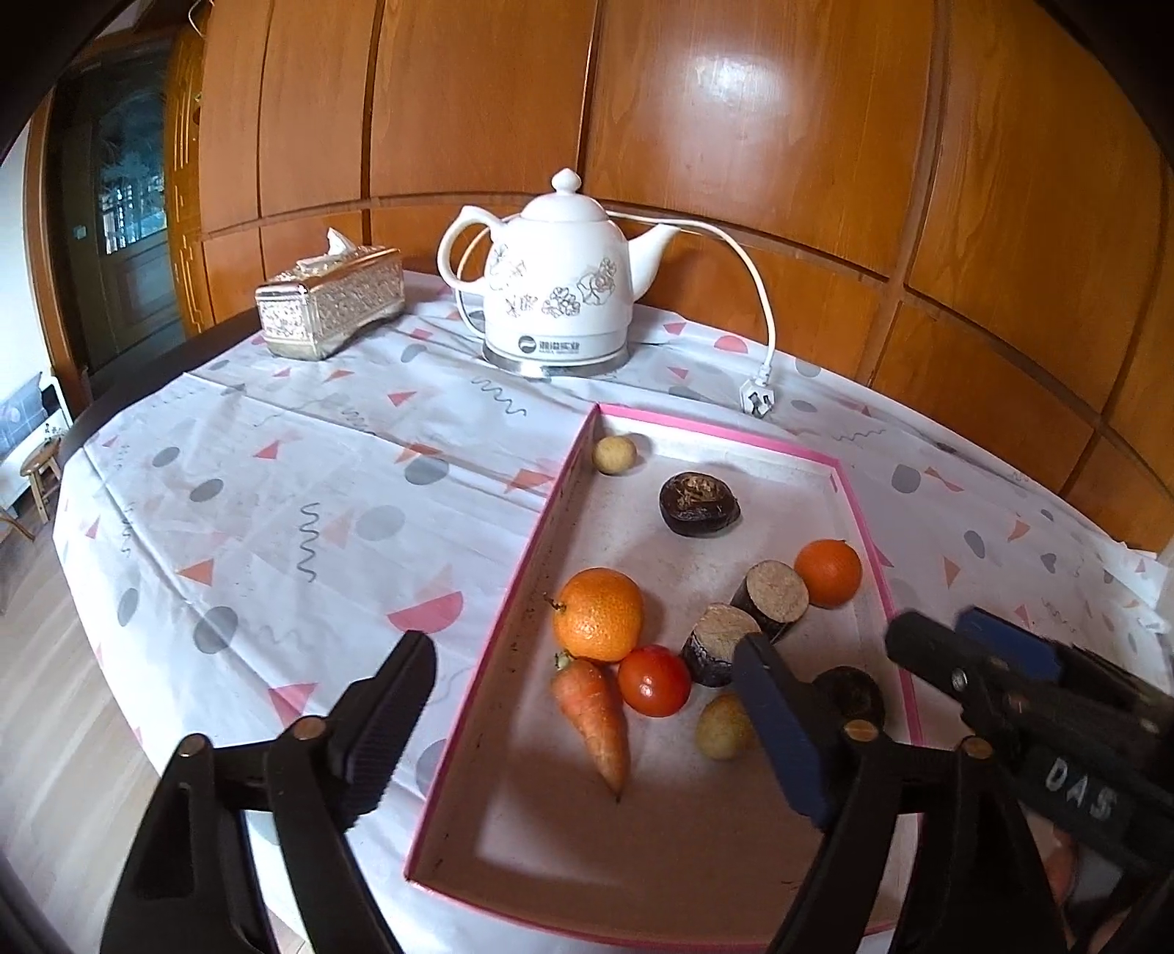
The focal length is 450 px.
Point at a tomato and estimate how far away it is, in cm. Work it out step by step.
Pixel: (654, 681)
Endpoints: (621, 693), (688, 669)
Size in pixels = sqrt((688 - 621)^2 + (693 - 669)^2) = 71 px
Real size ≈ 2.8 cm
Depth = focal length * real size / size in pixels = 450 * 2.8 / 71 = 17.7 cm
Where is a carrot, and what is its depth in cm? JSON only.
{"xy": [596, 716], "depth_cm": 15.9}
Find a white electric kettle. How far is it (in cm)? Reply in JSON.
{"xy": [562, 290], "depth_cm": 35.5}
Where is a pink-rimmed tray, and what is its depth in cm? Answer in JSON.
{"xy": [514, 617], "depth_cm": 19.1}
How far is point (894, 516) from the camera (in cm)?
30.4
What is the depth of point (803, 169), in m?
0.331
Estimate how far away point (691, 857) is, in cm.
12.9
